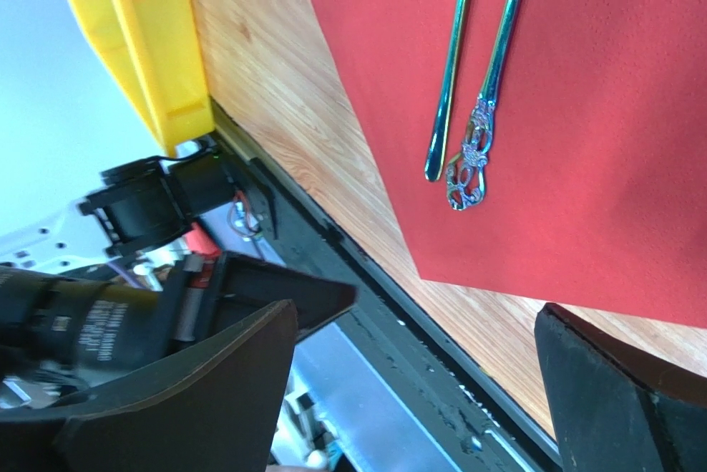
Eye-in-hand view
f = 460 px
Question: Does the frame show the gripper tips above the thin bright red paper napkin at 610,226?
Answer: no

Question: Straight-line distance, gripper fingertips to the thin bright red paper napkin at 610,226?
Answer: 0.085 m

